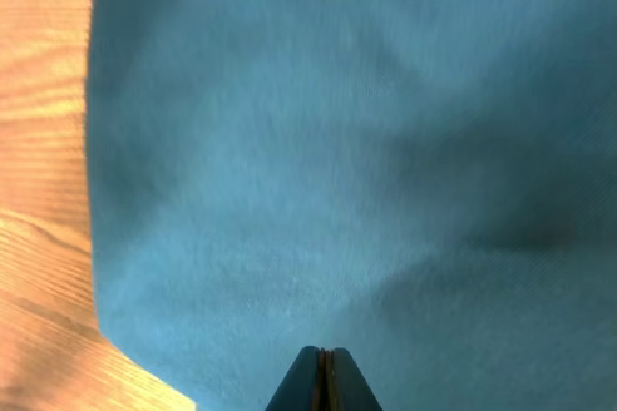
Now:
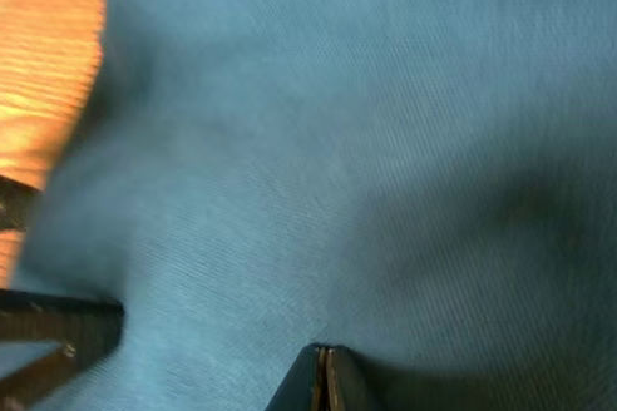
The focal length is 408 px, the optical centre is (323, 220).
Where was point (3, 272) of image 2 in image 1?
[78, 186]
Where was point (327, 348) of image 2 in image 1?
on the gripper
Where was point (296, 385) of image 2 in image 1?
on the gripper
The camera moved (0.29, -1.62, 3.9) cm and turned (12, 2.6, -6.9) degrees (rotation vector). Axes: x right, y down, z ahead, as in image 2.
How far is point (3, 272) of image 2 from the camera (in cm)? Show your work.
In image 1: (78, 186)
Lens distortion: small
With the camera's turn undone = (78, 186) rotated by (-12, -2.6, 6.9) degrees = (54, 241)
Parallax in x = 54 - 3 = 51 px
Pixels from centre = 54 - 323 = -269 px
Depth = (focal length × move right - pixels from centre × move ahead) / parallax = (408 × 0.29 - (-269) × 3.9) / 51 = (118.32 - (-1049.1)) / 51 = 1167.42 / 51 = 22.9 cm
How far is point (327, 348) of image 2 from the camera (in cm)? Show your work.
In image 1: it moves with the camera, so can't triangulate
Estimated depth ≈ 9.0 cm
